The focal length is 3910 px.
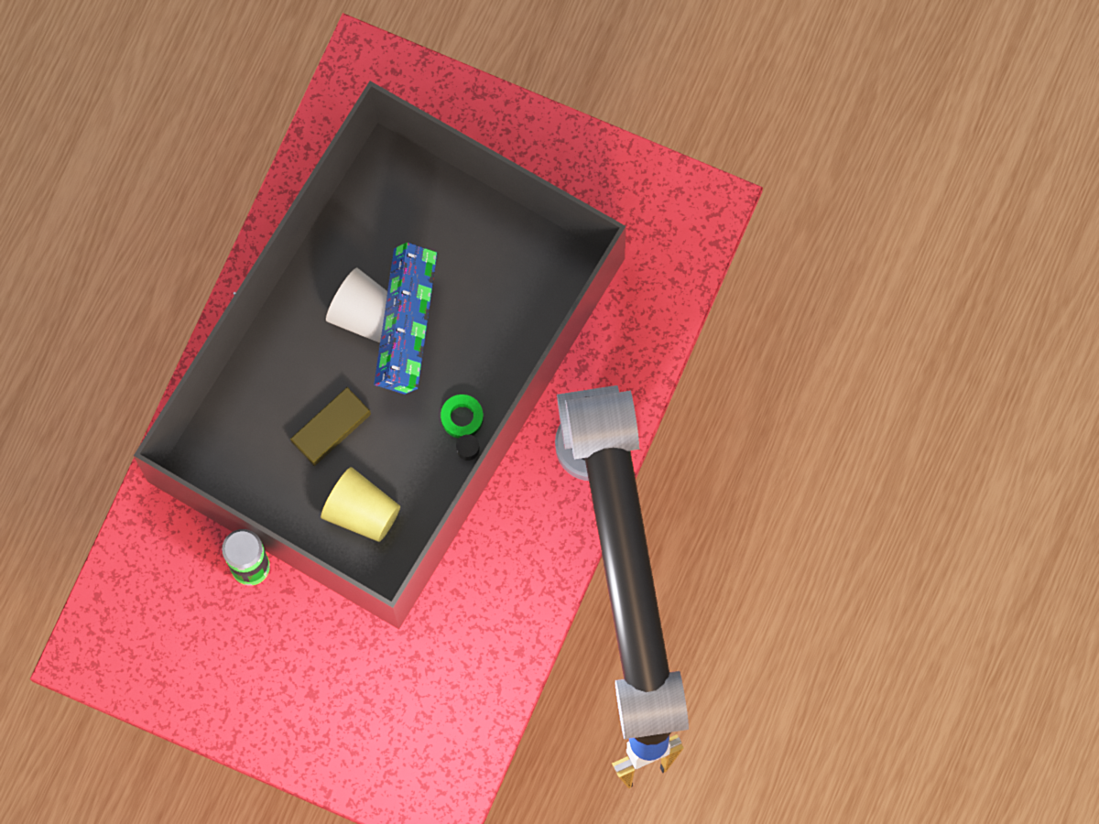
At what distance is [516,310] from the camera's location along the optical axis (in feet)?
17.594

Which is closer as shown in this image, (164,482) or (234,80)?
(164,482)

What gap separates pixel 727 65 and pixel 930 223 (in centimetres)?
40.2

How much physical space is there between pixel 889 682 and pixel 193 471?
118.5cm

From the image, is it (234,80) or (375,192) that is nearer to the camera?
(375,192)

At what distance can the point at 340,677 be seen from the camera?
17.242 feet

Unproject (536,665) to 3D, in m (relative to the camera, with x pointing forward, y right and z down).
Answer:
(5.257, -0.018, 0.340)

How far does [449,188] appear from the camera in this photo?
17.724 feet

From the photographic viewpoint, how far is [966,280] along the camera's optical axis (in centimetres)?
601.0

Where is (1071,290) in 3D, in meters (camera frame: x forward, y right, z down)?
(6.005, 0.801, -0.186)

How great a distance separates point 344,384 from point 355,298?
12.9 centimetres

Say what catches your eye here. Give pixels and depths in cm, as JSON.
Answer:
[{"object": "cylinder", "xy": [467, 447], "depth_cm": 529.5}, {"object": "cup", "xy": [360, 506], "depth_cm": 522.9}]

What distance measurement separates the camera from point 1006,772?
5.842m

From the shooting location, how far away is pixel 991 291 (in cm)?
600.6

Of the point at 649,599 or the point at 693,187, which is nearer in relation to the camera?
the point at 649,599

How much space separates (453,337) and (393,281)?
0.435 ft

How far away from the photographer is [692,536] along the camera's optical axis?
5926 millimetres

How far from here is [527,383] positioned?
5168mm
